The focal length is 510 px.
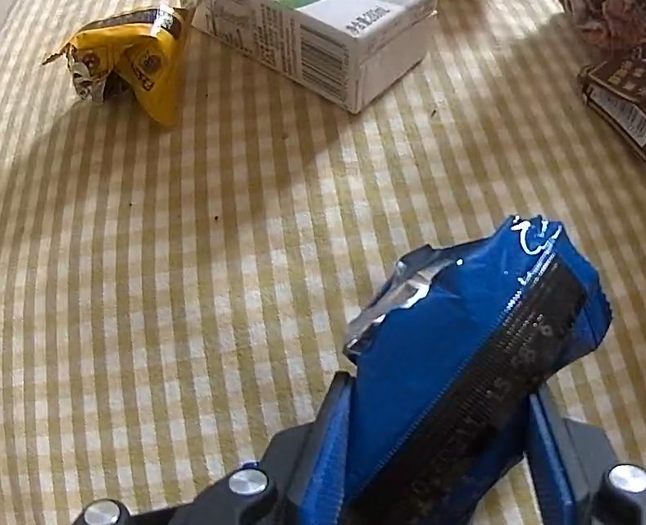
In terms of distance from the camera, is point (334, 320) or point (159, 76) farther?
point (159, 76)

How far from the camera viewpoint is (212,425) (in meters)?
0.145

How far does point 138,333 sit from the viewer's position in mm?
158

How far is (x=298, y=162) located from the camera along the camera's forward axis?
0.183m

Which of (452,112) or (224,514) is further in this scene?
(452,112)

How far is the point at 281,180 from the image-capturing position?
18.0 centimetres

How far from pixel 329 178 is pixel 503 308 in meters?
0.091

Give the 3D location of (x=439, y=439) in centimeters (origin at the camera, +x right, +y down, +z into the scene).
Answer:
(2.4, 3.8, 10.1)

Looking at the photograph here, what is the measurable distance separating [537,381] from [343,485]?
49 mm

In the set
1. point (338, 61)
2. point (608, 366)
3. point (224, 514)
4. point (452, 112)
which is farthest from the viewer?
point (452, 112)

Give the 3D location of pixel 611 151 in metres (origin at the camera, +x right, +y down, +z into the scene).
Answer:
(0.119, -0.048, 0.182)

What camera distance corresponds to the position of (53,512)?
0.437 feet

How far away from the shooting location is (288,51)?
0.186m

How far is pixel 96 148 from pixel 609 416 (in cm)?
21.6

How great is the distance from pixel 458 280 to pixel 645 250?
0.101 m

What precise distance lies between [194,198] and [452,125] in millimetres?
103

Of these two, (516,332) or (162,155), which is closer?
(516,332)

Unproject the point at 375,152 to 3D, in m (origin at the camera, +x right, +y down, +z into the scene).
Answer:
(0.019, -0.041, 0.185)

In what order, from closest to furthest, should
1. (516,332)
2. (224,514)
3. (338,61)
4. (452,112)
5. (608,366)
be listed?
(224,514)
(516,332)
(608,366)
(338,61)
(452,112)

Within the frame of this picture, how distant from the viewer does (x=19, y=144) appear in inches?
7.80

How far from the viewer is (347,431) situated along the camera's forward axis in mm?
107

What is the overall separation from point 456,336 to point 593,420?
0.233 feet

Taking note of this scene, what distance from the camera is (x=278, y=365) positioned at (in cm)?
15.1
